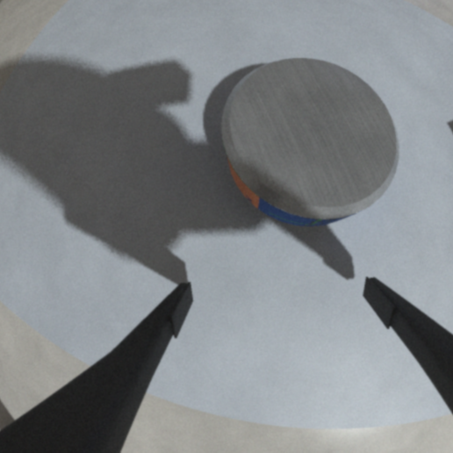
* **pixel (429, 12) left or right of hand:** Right
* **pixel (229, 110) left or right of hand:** Left
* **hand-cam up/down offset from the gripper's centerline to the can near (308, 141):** 7 cm up
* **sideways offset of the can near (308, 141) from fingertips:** 1 cm to the right
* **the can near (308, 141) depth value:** 10 cm
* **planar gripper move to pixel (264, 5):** 0 cm to the left, 20 cm up
